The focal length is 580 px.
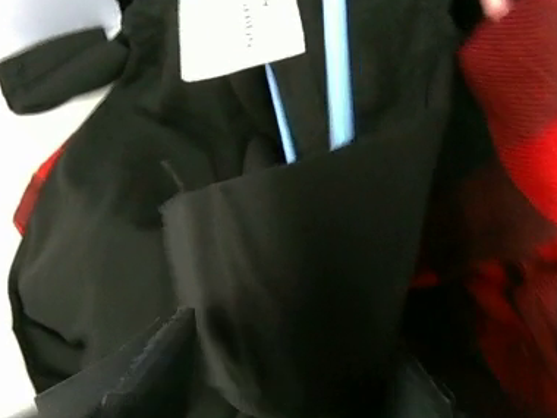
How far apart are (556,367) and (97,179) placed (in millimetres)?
395

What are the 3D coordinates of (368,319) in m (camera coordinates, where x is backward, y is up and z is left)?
(-0.113, -0.022, -0.018)

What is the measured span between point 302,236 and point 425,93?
40 mm

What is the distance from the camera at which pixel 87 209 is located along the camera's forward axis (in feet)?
1.467

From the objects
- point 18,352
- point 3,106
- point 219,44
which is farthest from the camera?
point 3,106

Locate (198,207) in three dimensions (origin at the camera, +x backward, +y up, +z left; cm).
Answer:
(-12.1, 0.0, 1.7)

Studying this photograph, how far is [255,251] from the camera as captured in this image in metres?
0.114

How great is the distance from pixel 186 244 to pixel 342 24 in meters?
0.056

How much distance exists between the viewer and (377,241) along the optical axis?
0.363 feet

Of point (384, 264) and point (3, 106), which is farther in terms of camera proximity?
point (3, 106)

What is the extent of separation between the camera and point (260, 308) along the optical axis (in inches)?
4.58

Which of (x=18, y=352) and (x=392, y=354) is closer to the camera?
(x=392, y=354)

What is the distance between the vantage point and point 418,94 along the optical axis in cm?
12.0

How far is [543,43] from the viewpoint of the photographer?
108 millimetres

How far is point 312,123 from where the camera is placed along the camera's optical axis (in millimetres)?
126

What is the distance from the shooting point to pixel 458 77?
0.121 m

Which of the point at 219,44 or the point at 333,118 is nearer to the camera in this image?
the point at 333,118

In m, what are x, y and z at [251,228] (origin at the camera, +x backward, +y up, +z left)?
(-0.113, -0.004, 0.005)

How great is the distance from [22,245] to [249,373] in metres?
0.430

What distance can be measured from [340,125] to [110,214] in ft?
1.126

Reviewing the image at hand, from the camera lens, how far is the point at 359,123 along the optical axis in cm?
12.0

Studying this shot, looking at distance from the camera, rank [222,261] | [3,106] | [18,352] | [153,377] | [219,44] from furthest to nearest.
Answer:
[3,106] > [18,352] > [219,44] > [222,261] > [153,377]

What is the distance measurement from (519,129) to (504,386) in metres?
0.070
